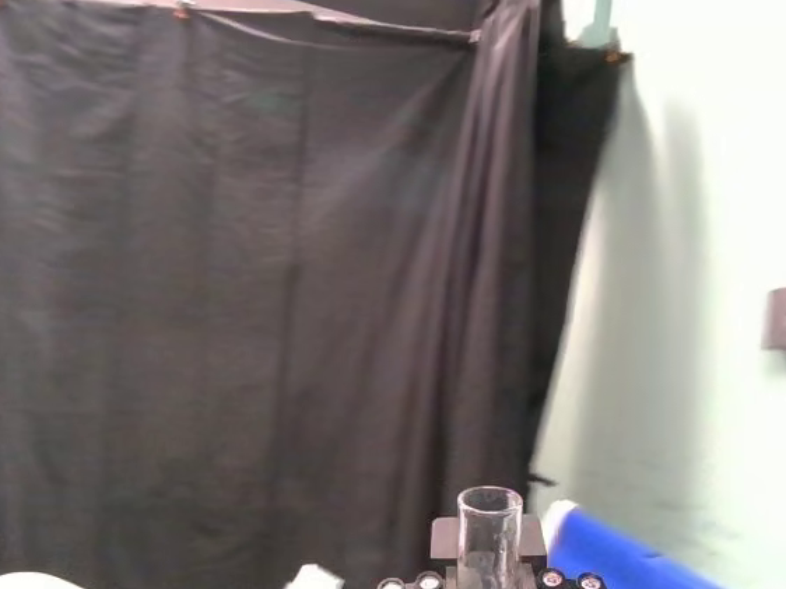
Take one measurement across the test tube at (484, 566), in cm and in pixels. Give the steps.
Physical size ≈ 1.7 cm
Edges: (458, 567), (519, 565)
Size in the image = √((519 − 458)² + (567 − 565)²) = 61 px
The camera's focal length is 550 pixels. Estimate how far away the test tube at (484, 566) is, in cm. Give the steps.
Distance from the camera = focal length × physical size ÷ size in the image = 550 × 1.7 ÷ 61 = 15.3 cm
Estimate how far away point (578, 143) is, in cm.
126.6
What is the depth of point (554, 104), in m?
1.27
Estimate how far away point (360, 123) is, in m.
1.25
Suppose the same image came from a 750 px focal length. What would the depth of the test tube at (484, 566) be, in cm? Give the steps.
Distance from the camera = focal length × physical size ÷ size in the image = 750 × 1.7 ÷ 61 = 20.9 cm
